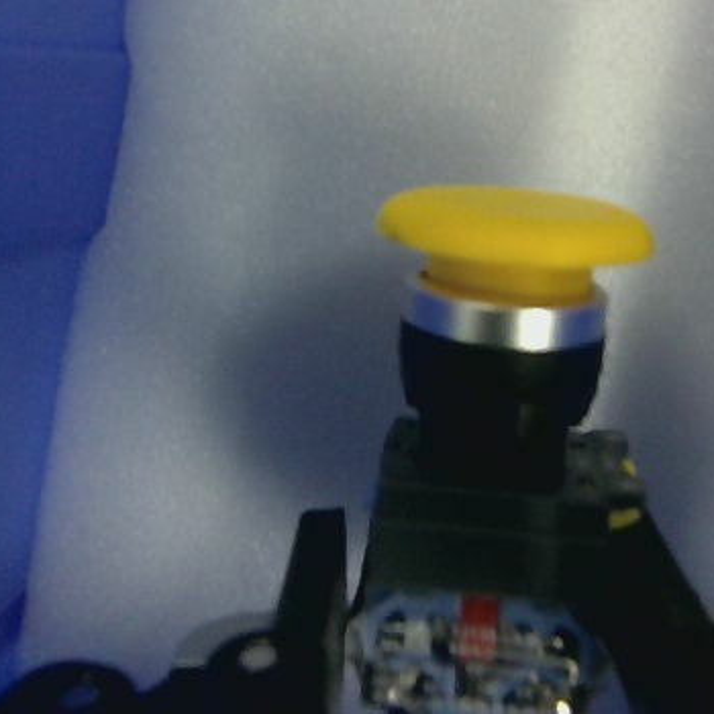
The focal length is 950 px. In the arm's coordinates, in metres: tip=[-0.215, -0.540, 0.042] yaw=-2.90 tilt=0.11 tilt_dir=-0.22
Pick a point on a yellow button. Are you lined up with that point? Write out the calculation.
Yellow button: pixel (496, 243)
Spot straight below the gripper: (473, 565)
Gap right in the image ≈ 0.005 m
Gap up in the image ≈ 0.057 m
Image right, in the arm's axes = (cos(yaw), sin(yaw)) = (cos(-2.90), sin(-2.90)) = (-0.971, -0.239)
Image up, in the arm's axes = (-sin(yaw), cos(yaw)) = (0.239, -0.971)
Move = gap right × image right + gap up × image up = 0.005 × (-0.971, -0.239) + 0.057 × (0.239, -0.971) = (0.009, -0.057) m
New position = tip + move = (-0.215, -0.540) + (0.009, -0.057) = (-0.206, -0.597) m
Distance to move = √(0.009² + (-0.057)²) = 0.058 m
Lined up (within 0.02 m)? 0.058 ≥ 0.02, so no
